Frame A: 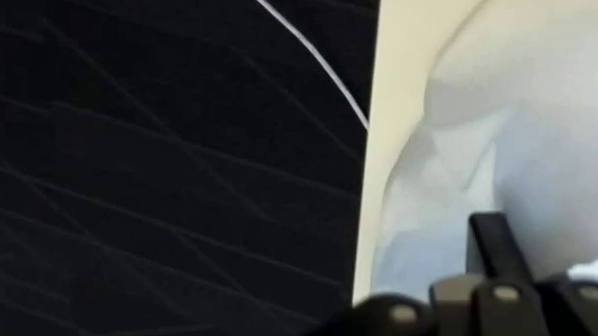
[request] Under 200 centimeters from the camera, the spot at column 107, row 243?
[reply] Yes
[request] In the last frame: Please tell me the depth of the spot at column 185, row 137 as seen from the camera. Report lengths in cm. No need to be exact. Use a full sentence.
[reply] Along the camera's viewing axis, the spot at column 185, row 137 is 122 centimeters out.
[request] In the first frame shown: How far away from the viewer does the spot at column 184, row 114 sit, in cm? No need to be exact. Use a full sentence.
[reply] The spot at column 184, row 114 is at a depth of 120 centimeters.
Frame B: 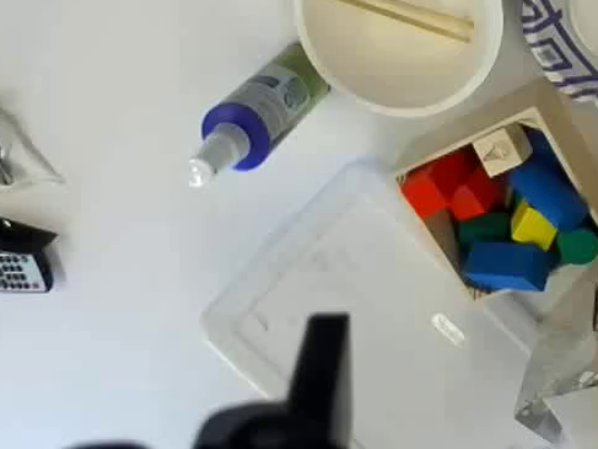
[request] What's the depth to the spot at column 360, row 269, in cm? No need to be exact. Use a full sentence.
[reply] The spot at column 360, row 269 is at a depth of 77 centimeters.
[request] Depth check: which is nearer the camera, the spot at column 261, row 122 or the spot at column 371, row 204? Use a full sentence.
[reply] Between the spot at column 261, row 122 and the spot at column 371, row 204, the one more in the foreground is the spot at column 261, row 122.
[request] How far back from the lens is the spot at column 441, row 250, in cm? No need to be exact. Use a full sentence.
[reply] The z-distance from the camera to the spot at column 441, row 250 is 72 centimeters.
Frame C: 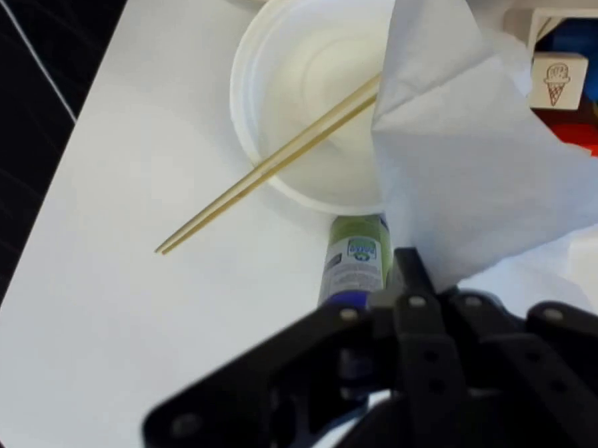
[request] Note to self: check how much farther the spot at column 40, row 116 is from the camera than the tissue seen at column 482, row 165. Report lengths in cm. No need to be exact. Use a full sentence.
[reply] Relative to the camera, the spot at column 40, row 116 is deeper than the tissue seen at column 482, row 165 by 101 centimeters.
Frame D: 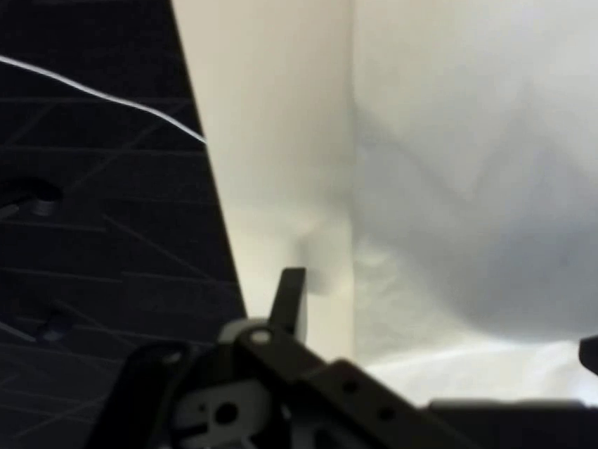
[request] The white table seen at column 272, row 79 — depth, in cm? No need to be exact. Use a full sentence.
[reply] The white table seen at column 272, row 79 has a depth from the camera of 15 centimeters.
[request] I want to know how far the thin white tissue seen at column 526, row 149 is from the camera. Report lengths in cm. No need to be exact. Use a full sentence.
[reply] The z-distance from the camera to the thin white tissue seen at column 526, row 149 is 13 centimeters.
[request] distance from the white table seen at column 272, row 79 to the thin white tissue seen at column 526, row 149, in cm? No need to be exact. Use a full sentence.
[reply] Measured in 3D, the distance from the white table seen at column 272, row 79 to the thin white tissue seen at column 526, row 149 is 7 centimeters.
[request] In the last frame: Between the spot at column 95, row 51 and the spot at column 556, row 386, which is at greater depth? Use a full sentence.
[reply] Of the spot at column 95, row 51 and the spot at column 556, row 386, the more distant from the viewpoint is the spot at column 95, row 51.
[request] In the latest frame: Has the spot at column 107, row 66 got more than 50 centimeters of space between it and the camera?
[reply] Yes
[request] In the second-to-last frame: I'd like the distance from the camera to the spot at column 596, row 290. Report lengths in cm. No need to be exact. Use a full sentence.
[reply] The camera is separated from the spot at column 596, row 290 by 36 centimeters.
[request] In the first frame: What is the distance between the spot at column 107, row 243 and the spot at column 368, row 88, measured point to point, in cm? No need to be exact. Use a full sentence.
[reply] The estimated distance from the spot at column 368, row 88 to the spot at column 107, row 243 is 64 centimeters.
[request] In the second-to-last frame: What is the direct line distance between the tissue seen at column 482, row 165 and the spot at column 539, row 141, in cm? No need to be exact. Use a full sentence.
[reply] As the crow flies, the tissue seen at column 482, row 165 to the spot at column 539, row 141 is 2 centimeters.
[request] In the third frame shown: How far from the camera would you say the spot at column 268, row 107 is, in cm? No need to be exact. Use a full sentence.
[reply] The spot at column 268, row 107 lies at roughly 35 centimeters from the camera.
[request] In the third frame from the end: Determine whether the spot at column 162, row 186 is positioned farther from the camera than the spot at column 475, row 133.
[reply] Yes
